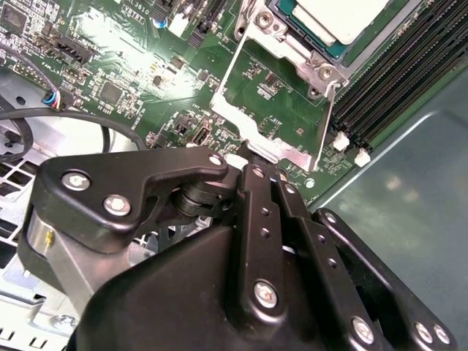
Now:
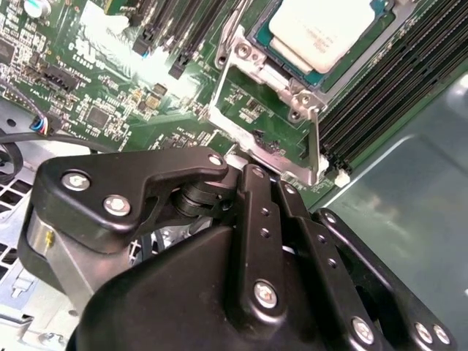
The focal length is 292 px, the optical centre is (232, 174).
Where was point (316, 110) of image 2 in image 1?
[337, 85]
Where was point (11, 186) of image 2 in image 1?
[20, 167]
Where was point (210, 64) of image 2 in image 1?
[229, 36]
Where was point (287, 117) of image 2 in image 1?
[307, 93]
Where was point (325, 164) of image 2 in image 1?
[345, 142]
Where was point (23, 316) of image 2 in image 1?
[35, 296]
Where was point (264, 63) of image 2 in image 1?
[285, 34]
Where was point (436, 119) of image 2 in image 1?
[462, 94]
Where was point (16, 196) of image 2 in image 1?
[25, 177]
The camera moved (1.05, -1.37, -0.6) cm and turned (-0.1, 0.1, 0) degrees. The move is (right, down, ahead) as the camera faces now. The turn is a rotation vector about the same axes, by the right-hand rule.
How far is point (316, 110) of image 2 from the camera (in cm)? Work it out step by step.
Same point in image 1: (337, 85)
Lens distortion: small
Corrected for the turn = (337, 85) rotated by (0.1, -0.1, 0) degrees = (336, 84)
Shift in y = 84 − 110 = -26 px
Pixels from centre = 84 − 174 = -90 px
Depth = (focal length × move down − pixels from centre × move ahead) ÷ shift = (292 × (-1.37) − (-90) × (-0.6)) ÷ (-26) = (-400.04 − 54) ÷ (-26) = -454.04 ÷ (-26) = 17.5 cm
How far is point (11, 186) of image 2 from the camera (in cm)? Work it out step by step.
Same point in image 1: (20, 167)
Lens distortion: small
Corrected for the turn = (20, 167) rotated by (0.1, -0.1, 0) degrees = (19, 166)
Shift in y = 166 − 186 = -20 px
Pixels from centre = 166 − 174 = -8 px
Depth = (focal length × move down − pixels from centre × move ahead) ÷ shift = (292 × (-1.37) − (-8) × (-0.6)) ÷ (-20) = (-400.04 − 4.8) ÷ (-20) = -404.84 ÷ (-20) = 20.2 cm
